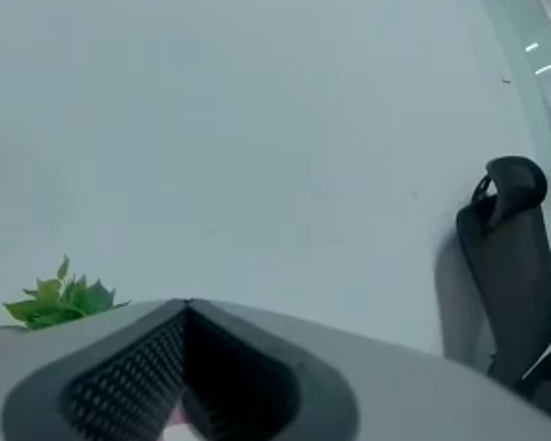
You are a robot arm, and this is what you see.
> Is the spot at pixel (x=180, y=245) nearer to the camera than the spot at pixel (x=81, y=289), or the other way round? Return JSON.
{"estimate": "spot at pixel (x=81, y=289)"}
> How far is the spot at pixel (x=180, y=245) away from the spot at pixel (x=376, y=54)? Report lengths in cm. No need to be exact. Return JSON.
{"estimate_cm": 74}
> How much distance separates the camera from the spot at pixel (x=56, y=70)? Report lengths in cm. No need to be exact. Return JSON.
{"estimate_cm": 43}
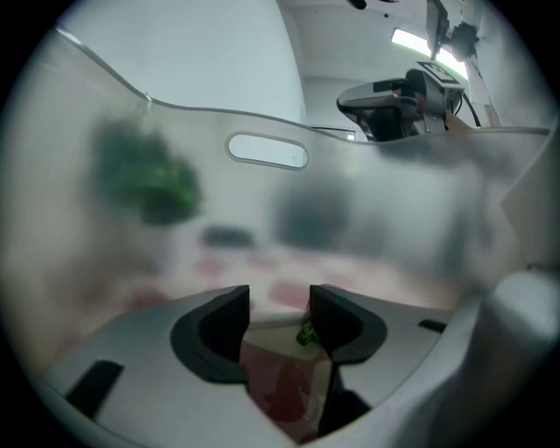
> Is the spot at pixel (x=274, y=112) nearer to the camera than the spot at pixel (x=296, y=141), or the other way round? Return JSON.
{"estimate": "spot at pixel (x=296, y=141)"}
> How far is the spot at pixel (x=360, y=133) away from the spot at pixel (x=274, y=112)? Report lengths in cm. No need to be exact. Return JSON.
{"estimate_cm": 242}
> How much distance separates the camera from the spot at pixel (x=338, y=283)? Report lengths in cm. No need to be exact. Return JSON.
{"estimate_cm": 23}
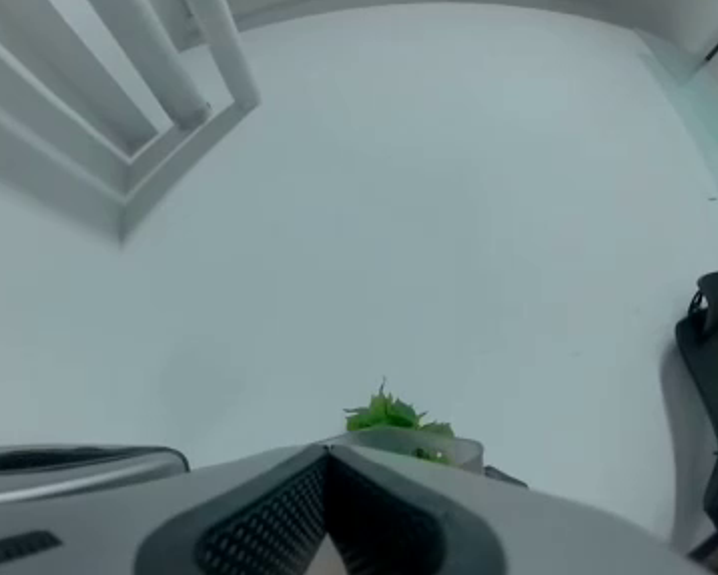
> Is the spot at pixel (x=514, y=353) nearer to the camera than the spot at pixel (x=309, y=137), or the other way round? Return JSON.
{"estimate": "spot at pixel (x=514, y=353)"}
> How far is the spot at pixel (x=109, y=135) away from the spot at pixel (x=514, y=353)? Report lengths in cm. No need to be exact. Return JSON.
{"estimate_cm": 144}
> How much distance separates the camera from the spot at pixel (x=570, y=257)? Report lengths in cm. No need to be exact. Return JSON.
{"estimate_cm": 79}
